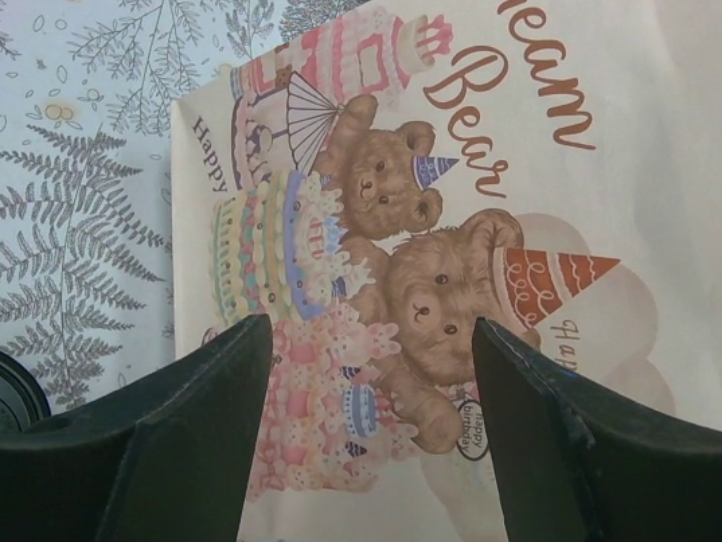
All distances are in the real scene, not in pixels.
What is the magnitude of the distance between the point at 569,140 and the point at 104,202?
253 mm

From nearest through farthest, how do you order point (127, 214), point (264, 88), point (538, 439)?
point (538, 439)
point (264, 88)
point (127, 214)

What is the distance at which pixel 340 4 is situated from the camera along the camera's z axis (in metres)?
0.414

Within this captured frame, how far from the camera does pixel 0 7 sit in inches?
11.69

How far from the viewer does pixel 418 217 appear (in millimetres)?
190

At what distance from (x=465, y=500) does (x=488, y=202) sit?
10.0 cm

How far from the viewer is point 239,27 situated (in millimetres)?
367

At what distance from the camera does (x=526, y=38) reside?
17.1 cm

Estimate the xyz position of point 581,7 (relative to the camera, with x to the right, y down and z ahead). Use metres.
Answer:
(0.070, -0.083, 0.162)

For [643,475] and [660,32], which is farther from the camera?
[660,32]

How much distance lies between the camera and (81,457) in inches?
2.20

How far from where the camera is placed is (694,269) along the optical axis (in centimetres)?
14.7

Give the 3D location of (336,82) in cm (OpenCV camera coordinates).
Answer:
(-1.0, -7.6, 21.3)

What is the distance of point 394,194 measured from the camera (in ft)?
0.645

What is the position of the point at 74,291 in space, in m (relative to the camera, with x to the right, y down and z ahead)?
(-0.154, 0.011, 0.286)

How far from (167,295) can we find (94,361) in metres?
0.051

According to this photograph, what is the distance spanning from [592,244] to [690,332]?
37mm

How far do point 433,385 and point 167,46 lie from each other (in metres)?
0.283

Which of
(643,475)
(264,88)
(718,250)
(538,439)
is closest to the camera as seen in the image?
(643,475)

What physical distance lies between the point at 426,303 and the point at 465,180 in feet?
0.147

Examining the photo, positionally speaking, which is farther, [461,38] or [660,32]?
[461,38]

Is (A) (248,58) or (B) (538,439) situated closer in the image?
(B) (538,439)

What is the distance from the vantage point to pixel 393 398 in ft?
0.634
